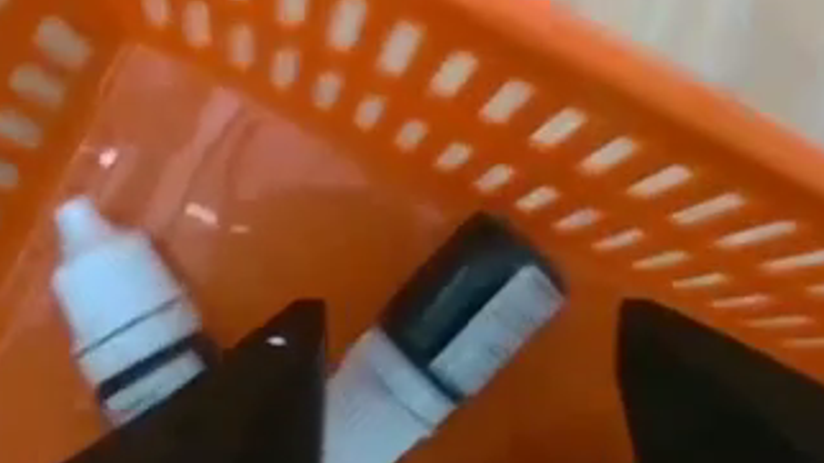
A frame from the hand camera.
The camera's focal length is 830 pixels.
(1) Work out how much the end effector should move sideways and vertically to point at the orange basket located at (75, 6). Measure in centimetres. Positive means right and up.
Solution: (-5.5, 3.9)
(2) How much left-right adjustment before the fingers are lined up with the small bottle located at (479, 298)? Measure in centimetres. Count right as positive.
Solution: 0.2
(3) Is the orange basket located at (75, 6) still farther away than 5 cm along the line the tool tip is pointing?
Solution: nope
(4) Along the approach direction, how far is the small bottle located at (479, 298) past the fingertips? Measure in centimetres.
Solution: 0.9
